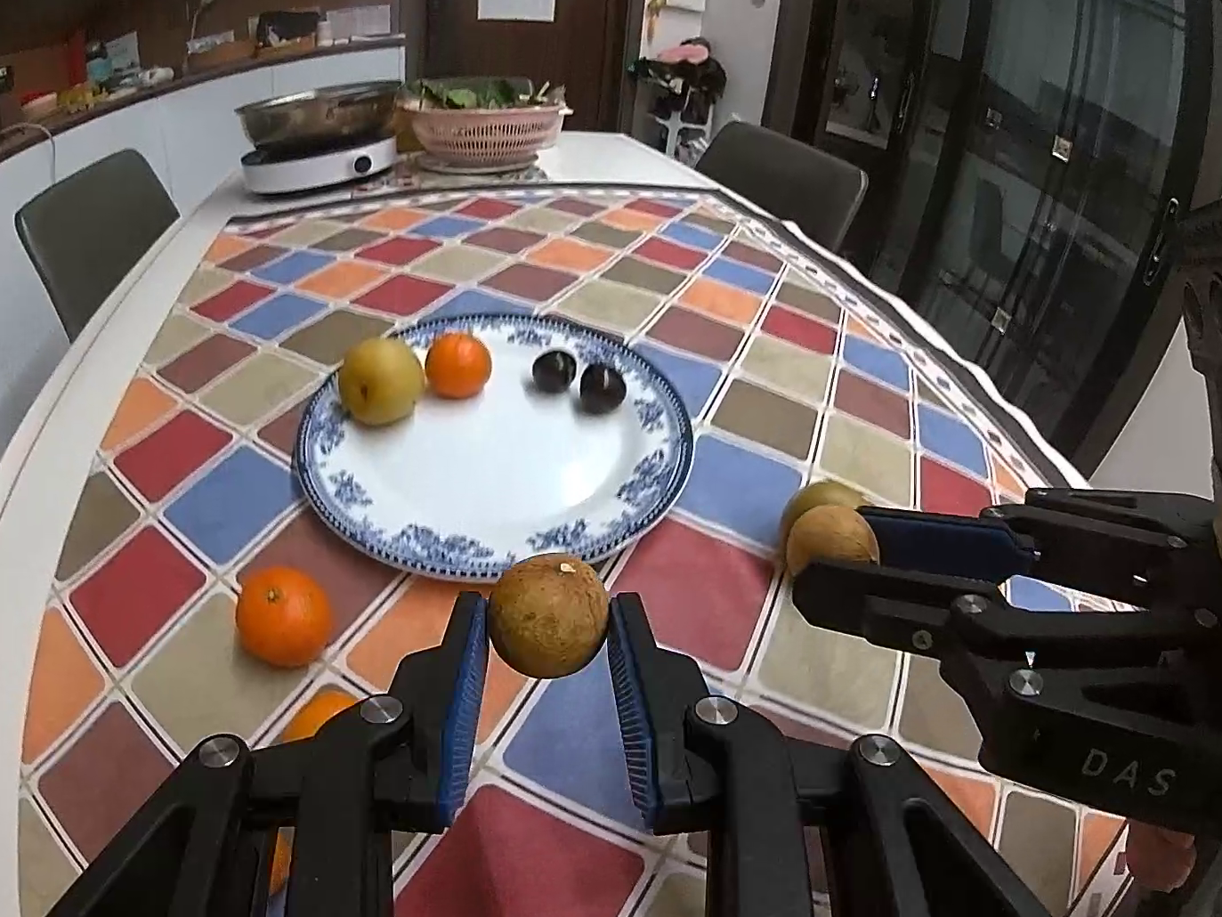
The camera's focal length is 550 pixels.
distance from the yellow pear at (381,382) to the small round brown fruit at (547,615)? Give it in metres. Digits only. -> 0.208
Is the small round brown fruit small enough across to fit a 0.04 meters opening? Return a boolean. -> True
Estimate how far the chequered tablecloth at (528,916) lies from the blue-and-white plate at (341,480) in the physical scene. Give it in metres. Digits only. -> 0.213
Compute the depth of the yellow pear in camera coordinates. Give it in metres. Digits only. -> 0.279
